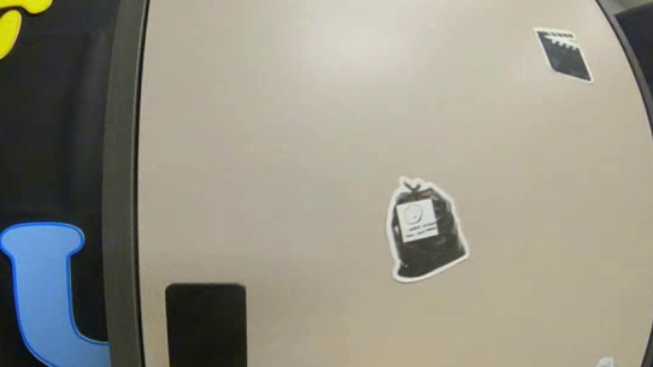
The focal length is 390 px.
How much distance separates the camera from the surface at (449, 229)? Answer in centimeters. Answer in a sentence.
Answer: In camera coordinates, the surface at (449, 229) has a depth of 19.3cm.
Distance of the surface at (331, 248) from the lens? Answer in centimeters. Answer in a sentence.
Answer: Measured from the camera, the surface at (331, 248) is 17.7cm away.
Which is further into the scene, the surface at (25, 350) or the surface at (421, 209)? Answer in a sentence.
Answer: Ranking the surface at (25, 350) and the surface at (421, 209) by depth, the farther comes out as the surface at (25, 350).
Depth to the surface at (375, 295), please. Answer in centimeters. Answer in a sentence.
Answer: From the viewpoint of this photo, the surface at (375, 295) is 17.7cm away.
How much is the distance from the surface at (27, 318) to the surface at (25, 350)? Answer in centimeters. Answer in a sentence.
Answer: The distance from the surface at (27, 318) to the surface at (25, 350) is 6.5cm.
